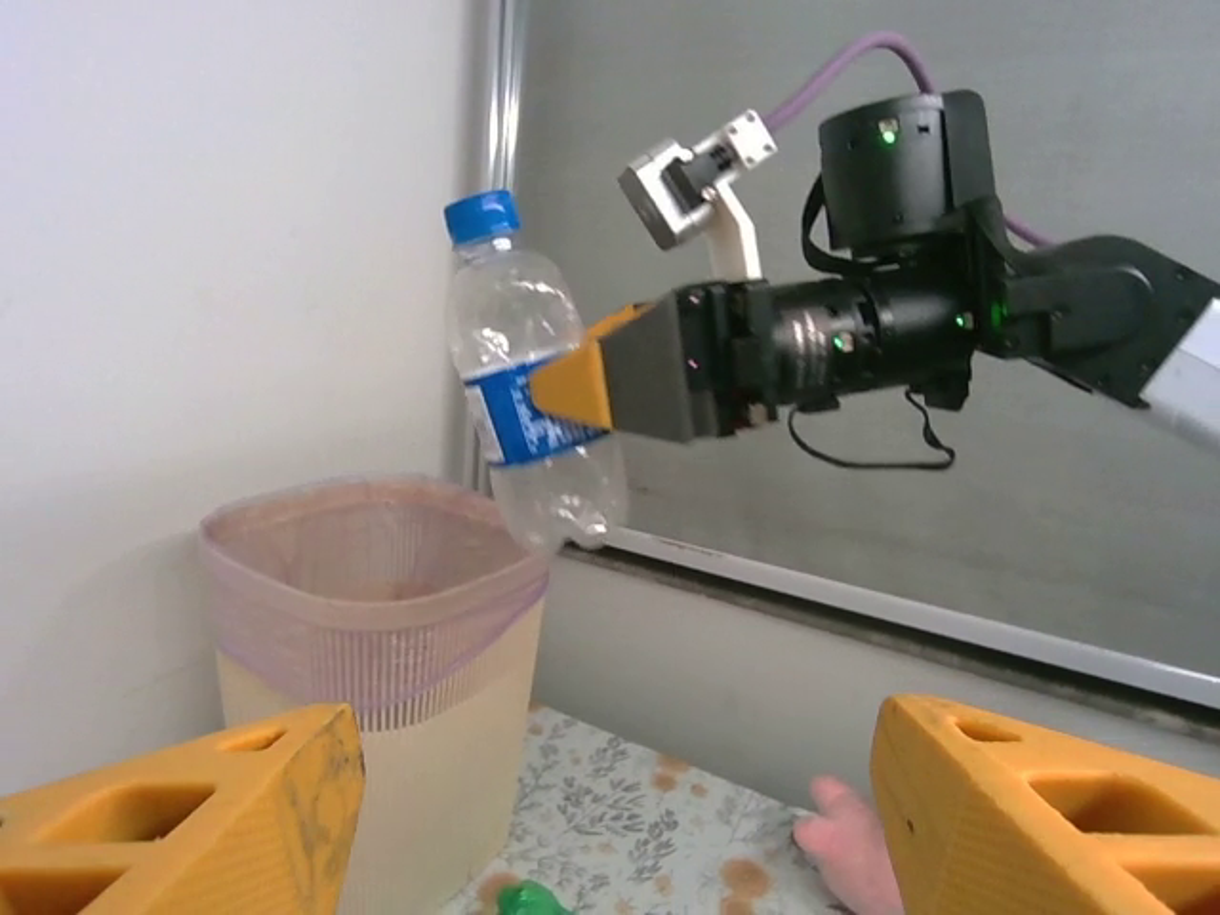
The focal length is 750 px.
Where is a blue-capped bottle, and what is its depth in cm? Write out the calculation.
Pixel: (557, 471)
Edges: (474, 197), (579, 544)
Span in pixels = sqrt((579 - 474)^2 + (544 - 197)^2) = 363 px
True span: about 15.4 cm
Distance = focal length * true span / span in pixels = 750 * 15.4 / 363 = 31.8 cm
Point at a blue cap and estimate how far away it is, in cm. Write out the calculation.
Pixel: (481, 218)
Edges: (446, 225), (514, 208)
Span in pixels = sqrt((514 - 446)^2 + (225 - 208)^2) = 70 px
True span: about 2.9 cm
Distance = focal length * true span / span in pixels = 750 * 2.9 / 70 = 31.1 cm
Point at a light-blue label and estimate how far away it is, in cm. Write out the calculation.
Pixel: (519, 433)
Edges: (520, 367), (548, 456)
Span in pixels = sqrt((548 - 520)^2 + (456 - 367)^2) = 93 px
True span: about 4.0 cm
Distance = focal length * true span / span in pixels = 750 * 4.0 / 93 = 32.3 cm
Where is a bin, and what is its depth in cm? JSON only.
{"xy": [328, 553], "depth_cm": 71.4}
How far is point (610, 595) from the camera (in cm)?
100.6
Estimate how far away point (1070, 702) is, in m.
0.75
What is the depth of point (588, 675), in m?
1.05
